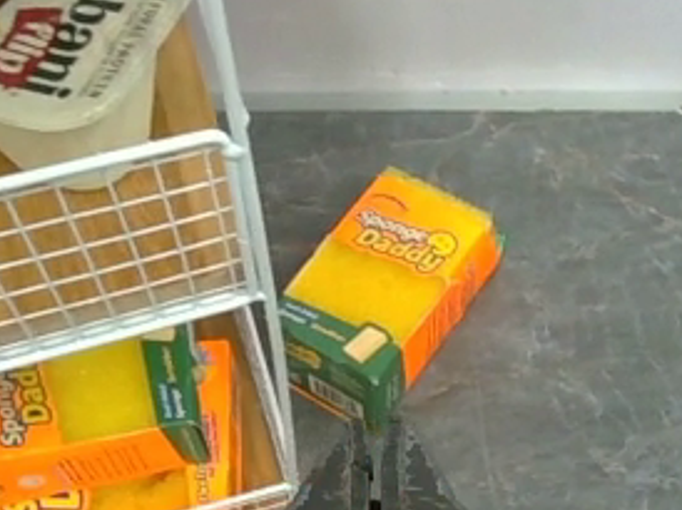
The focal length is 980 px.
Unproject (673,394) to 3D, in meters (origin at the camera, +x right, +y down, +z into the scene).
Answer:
(0.191, 0.080, 0.548)

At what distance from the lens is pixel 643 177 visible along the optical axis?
64.0 centimetres

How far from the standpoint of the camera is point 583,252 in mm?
608

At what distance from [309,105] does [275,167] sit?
0.061 metres

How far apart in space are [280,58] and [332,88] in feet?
0.137

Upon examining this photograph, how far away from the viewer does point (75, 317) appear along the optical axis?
0.999 ft

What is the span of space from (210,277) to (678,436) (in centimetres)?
33.5

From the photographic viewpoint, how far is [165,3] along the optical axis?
0.312 meters

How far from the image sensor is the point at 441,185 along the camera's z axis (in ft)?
2.115

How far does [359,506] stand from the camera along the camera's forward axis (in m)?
0.108

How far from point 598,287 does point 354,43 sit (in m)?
0.238

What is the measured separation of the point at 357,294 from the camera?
1.695 feet

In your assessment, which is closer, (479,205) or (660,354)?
(660,354)

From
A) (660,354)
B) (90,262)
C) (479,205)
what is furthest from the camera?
(479,205)

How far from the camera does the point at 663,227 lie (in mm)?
616

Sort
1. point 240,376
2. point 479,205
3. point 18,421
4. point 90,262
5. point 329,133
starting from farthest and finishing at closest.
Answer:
1. point 329,133
2. point 479,205
3. point 240,376
4. point 18,421
5. point 90,262

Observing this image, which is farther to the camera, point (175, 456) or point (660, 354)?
point (660, 354)

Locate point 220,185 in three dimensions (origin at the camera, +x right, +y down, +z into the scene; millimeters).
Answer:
(-38, -22, 318)

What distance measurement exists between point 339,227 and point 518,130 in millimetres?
189

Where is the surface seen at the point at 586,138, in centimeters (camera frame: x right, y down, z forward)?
(16.7, -7.9, 66.3)

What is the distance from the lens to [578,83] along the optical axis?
69.0cm

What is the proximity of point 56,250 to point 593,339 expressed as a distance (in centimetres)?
35.7

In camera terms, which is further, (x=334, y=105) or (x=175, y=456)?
(x=334, y=105)
